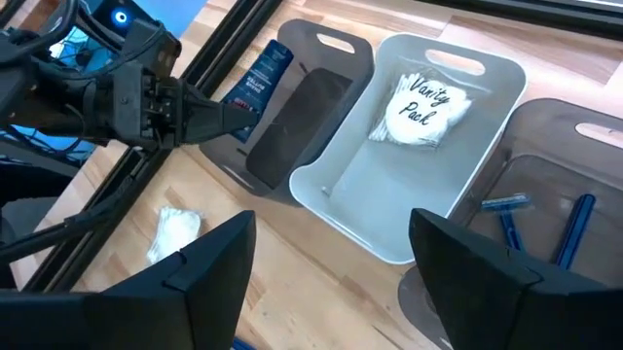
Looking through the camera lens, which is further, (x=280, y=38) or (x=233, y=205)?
(x=233, y=205)

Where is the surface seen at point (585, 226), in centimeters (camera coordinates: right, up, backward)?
(22.3, -4.2, -25.4)

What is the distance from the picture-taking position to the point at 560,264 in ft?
0.809

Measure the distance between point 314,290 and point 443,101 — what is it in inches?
9.16

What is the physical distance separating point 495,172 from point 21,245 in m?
0.585

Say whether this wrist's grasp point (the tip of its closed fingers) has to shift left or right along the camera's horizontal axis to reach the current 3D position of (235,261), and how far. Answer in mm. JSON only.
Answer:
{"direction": "left", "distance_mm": 30}

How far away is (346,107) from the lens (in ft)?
1.053

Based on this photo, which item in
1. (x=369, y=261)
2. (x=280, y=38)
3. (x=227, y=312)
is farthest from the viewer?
(x=280, y=38)

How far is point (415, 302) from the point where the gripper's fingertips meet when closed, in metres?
0.170

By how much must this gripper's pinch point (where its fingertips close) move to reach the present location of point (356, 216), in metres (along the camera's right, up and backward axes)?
(0.040, -0.028, -0.236)

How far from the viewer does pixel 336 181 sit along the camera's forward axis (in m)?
0.365

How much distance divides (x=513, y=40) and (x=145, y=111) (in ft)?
1.229

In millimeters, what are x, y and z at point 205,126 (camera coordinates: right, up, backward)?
(-98, 44, -300)

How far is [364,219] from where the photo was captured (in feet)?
1.118

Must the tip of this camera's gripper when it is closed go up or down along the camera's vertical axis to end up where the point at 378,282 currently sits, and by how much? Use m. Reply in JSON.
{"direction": "down", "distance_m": 0.090}

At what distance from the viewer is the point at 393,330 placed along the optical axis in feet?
0.968

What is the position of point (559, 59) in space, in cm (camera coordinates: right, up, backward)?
(25.2, 11.5, -31.6)

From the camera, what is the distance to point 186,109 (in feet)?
0.959

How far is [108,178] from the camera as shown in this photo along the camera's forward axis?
0.523 m

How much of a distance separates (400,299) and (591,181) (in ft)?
0.653

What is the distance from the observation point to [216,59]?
0.522m

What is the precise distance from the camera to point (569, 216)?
266mm

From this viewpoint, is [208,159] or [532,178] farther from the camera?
[208,159]

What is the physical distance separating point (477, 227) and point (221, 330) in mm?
279

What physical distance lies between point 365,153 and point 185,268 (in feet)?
1.035

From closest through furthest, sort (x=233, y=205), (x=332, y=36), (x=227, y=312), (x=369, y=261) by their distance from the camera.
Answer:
(x=227, y=312) < (x=369, y=261) < (x=332, y=36) < (x=233, y=205)

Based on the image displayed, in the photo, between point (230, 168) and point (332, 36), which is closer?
point (332, 36)
